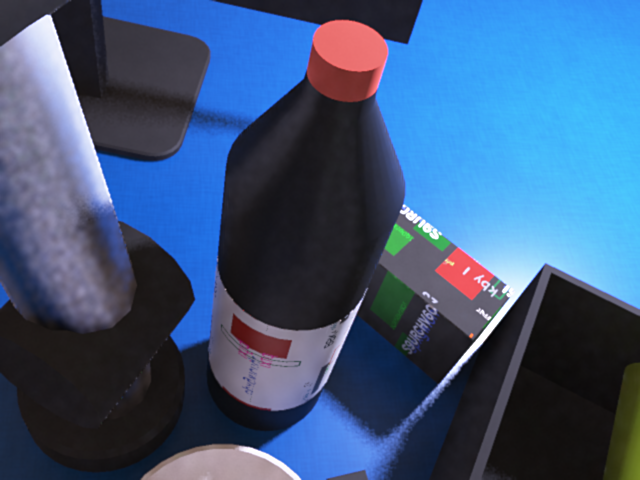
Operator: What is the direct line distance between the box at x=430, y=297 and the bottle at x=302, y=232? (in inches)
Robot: Roughly 8.3 inches.
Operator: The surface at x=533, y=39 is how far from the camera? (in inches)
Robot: Roughly 32.5 inches.
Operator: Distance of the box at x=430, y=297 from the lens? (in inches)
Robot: Roughly 19.4 inches.
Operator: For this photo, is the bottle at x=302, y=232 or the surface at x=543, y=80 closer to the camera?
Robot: The bottle at x=302, y=232.
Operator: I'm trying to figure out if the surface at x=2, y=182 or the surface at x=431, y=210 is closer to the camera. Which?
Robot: The surface at x=2, y=182.
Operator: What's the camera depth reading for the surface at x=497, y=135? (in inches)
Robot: Roughly 28.2 inches.
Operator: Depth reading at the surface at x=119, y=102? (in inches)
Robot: Roughly 25.2 inches.
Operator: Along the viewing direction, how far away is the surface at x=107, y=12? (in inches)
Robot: Roughly 28.5 inches.
